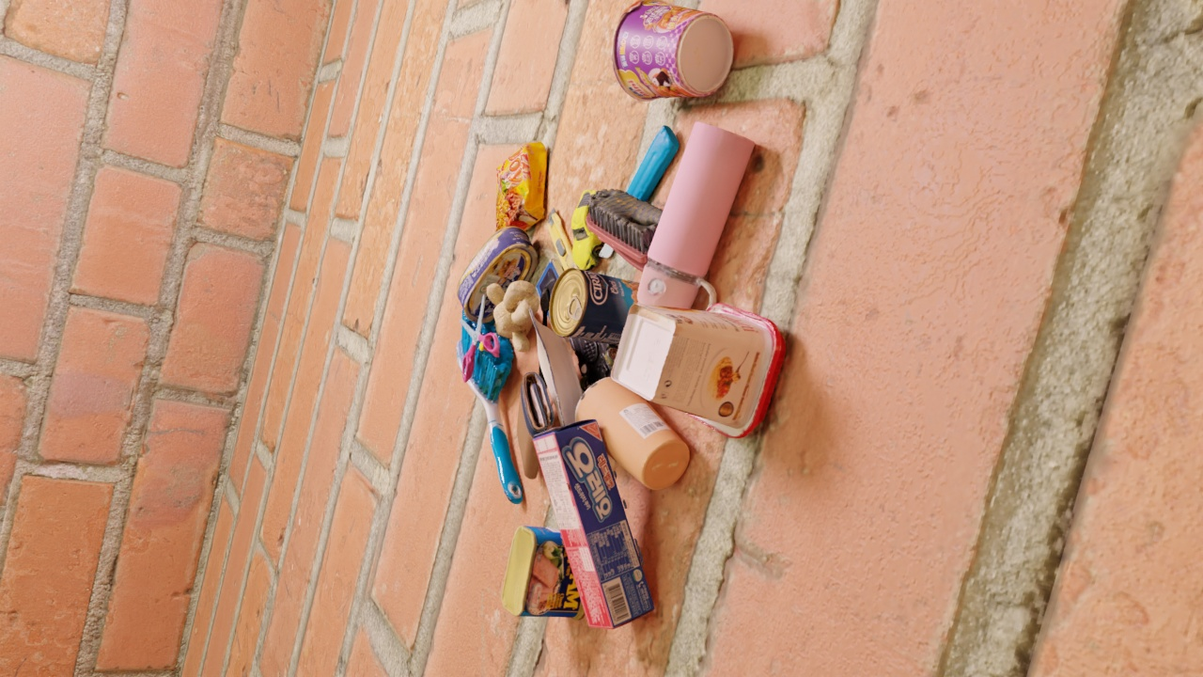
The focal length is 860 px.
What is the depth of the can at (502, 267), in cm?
124.8
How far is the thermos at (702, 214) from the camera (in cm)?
88.5
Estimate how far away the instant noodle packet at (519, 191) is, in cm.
128.1
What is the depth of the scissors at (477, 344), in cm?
120.2
